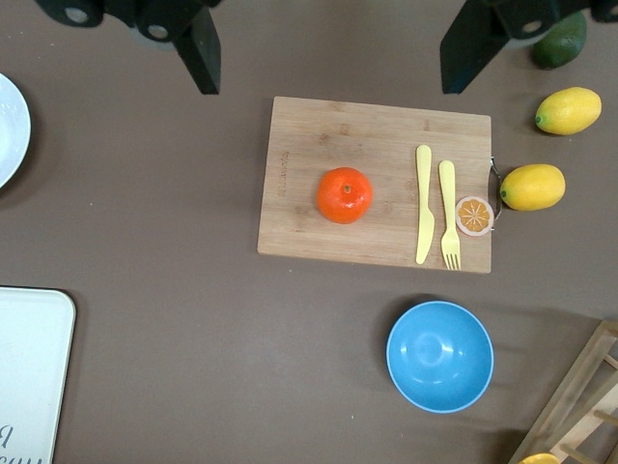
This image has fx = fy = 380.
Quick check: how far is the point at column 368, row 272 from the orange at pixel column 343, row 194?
126 mm
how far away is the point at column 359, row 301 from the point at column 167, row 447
322 mm
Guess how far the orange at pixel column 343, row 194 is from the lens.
476 mm
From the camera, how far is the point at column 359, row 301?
525 mm
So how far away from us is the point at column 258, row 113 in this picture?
566 mm
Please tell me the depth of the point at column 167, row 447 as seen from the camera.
493 mm
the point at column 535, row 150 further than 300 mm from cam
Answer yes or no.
yes
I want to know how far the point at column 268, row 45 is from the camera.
582 mm
